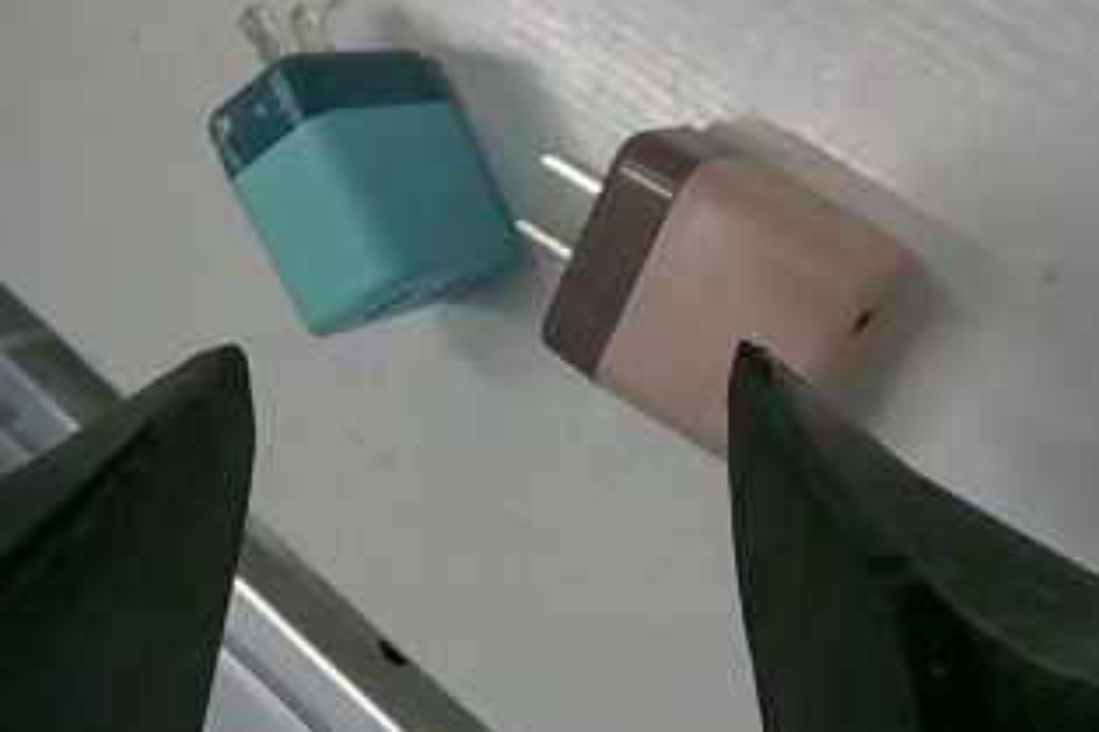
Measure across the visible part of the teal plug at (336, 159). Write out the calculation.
Real size ≈ 4.3 cm
Edge pixels: (242, 206), (452, 102)
Size in pixels = sqrt((452 - 242)^2 + (206 - 102)^2) = 234 px
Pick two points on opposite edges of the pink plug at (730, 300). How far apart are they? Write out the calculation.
Real size ≈ 5.5 cm
Edge pixels: (590, 215), (877, 390)
Size in pixels = sqrt((877 - 590)^2 + (390 - 215)^2) = 336 px
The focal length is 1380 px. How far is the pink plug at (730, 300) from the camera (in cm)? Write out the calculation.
Distance from the camera = focal length * real size / size in pixels = 1380 * 5.5 / 336 = 22.6 cm
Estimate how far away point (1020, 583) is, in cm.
8.4
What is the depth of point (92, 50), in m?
0.314
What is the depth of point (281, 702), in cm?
29.9
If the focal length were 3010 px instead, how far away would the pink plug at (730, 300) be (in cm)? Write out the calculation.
Distance from the camera = focal length * real size / size in pixels = 3010 * 5.5 / 336 = 49.3 cm
